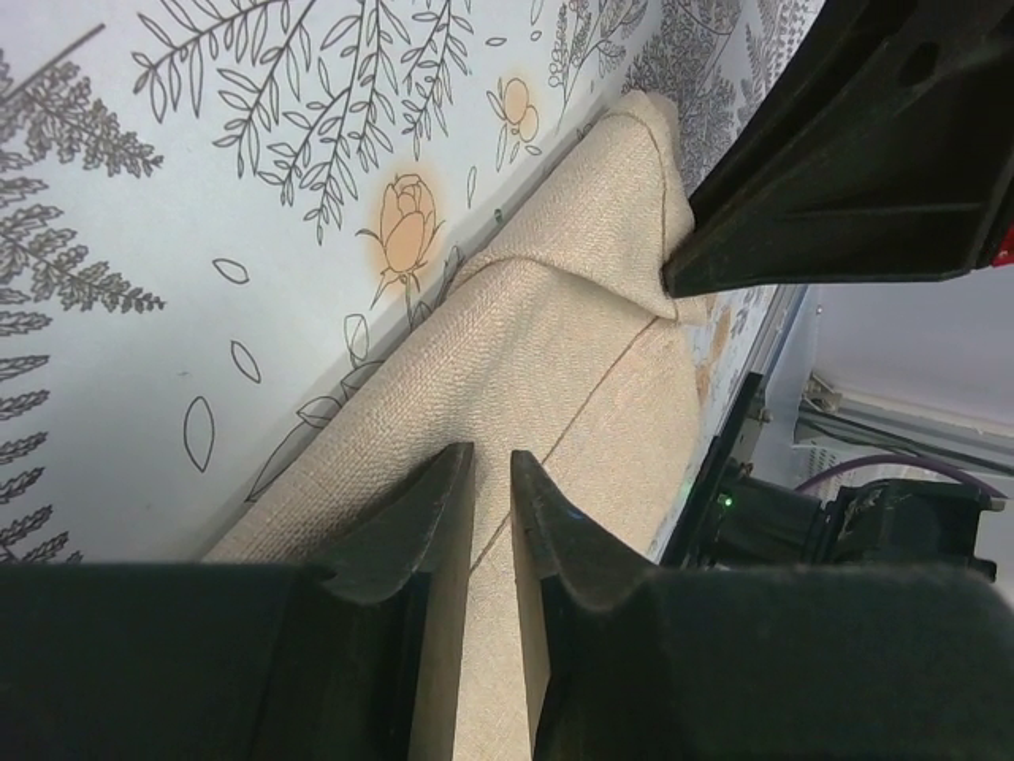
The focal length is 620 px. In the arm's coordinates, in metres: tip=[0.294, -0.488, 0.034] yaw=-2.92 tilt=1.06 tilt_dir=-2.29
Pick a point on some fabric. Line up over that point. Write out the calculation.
Fabric: at (555, 352)
Where the gripper would land: (475, 456)
Gap right in the image ~ 0.034 m
Gap up in the image ~ 0.019 m
Image right, in the arm's axes = (cos(yaw), sin(yaw)) = (cos(-2.92), sin(-2.92)) = (-0.976, -0.220)
Image up, in the arm's axes = (-sin(yaw), cos(yaw)) = (0.220, -0.976)
Move = gap right * image right + gap up * image up = 0.034 * (-0.976, -0.220) + 0.019 * (0.220, -0.976) = (-0.029, -0.026) m
New position = tip + move = (0.294, -0.488) + (-0.029, -0.026) = (0.265, -0.514) m
Length of the move = sqrt((-0.029)**2 + (-0.026)**2) = 0.039 m
Lined up to begin with (within 0.02 m)? 0.039 >= 0.02, so no
